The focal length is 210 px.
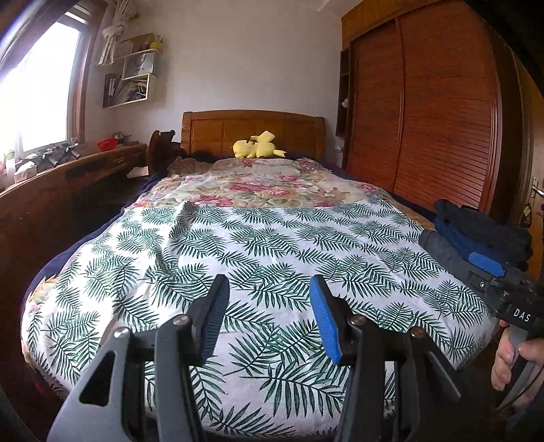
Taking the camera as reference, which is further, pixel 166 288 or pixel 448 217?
pixel 448 217

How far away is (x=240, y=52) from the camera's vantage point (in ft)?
5.131

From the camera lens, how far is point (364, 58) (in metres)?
1.213

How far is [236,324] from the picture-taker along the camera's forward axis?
12.44 inches

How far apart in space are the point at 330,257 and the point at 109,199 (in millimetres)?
1495

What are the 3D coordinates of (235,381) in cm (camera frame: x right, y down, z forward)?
(-4.5, 20.5, 21.9)

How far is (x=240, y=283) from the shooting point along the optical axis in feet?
1.412

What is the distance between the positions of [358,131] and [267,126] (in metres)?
0.857

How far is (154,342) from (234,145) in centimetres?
187.3

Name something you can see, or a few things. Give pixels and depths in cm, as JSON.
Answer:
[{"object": "bed", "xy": [252, 128], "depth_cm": 185.5}, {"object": "leaf-print sheet", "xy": [272, 258], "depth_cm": 53.0}]

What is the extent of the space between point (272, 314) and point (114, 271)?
36.5 centimetres

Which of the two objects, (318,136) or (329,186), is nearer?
(329,186)

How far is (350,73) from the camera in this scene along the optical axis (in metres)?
1.429

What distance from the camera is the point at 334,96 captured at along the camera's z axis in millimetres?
1890

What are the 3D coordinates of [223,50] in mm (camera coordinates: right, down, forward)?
(-462, -1777, 1525)

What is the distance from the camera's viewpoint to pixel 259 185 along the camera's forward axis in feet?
4.018

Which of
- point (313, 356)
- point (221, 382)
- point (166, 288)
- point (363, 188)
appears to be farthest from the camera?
point (363, 188)

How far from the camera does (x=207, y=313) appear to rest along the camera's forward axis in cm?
8.7
